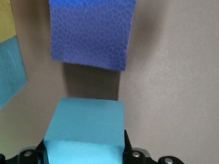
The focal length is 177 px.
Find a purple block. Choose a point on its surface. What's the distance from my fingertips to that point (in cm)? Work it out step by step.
Where the fingertips would meet: pixel (88, 143), depth ≈ 16.4 cm
Purple block: pixel (93, 21), depth ≈ 11.9 cm
Ahead = object depth - fingertip depth = 11.9 - 16.4 = -4.5 cm
Right of the fingertips ≈ 0.7 cm
Down from the fingertips ≈ -10.0 cm
Distance = √(ahead² + right² + down²) = √((-4.5)² + 0.7² + (-10.0)²) = 11.0 cm
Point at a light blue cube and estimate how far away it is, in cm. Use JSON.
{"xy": [85, 140], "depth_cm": 12.7}
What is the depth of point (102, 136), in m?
0.132
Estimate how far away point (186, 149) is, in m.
0.226
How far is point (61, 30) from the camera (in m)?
0.127
